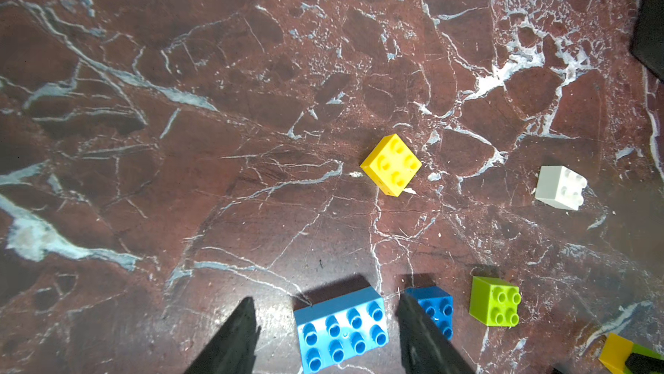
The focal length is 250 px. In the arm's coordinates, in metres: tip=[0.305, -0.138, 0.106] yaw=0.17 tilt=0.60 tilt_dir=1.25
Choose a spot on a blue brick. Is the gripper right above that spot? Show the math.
Blue brick: at (343, 324)
Spot straight below the gripper: (287, 244)
Gap right in the image ~ 0.036 m
Gap up in the image ~ -0.049 m
Image right, in the arm's axes = (cos(yaw), sin(yaw)) = (cos(0.17), sin(0.17)) = (0.986, 0.169)
Image up, in the arm's axes = (-sin(yaw), cos(yaw)) = (-0.169, 0.986)
Move = gap right * image right + gap up * image up = 0.036 * (0.986, 0.169) + (-0.049) * (-0.169, 0.986) = (0.044, -0.042) m
Target = tip + move = (0.305, -0.138) + (0.044, -0.042) = (0.349, -0.180) m
Length of the move = sqrt(0.044**2 + (-0.042)**2) = 0.061 m
Lined up (within 0.02 m)? 0.061 >= 0.02, so no
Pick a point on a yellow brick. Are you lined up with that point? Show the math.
Yellow brick: at (391, 164)
Spot straight below the gripper: (287, 244)
Gap right in the image ~ 0.071 m
Gap up in the image ~ 0.055 m
Image right, in the arm's axes = (cos(yaw), sin(yaw)) = (cos(0.17), sin(0.17)) = (0.986, 0.169)
Image up, in the arm's axes = (-sin(yaw), cos(yaw)) = (-0.169, 0.986)
Move = gap right * image right + gap up * image up = 0.071 * (0.986, 0.169) + 0.055 * (-0.169, 0.986) = (0.061, 0.066) m
Target = tip + move = (0.305, -0.138) + (0.061, 0.066) = (0.366, -0.072) m
Length of the move = sqrt(0.061**2 + 0.066**2) = 0.090 m
Lined up (within 0.02 m)? 0.090 >= 0.02, so no
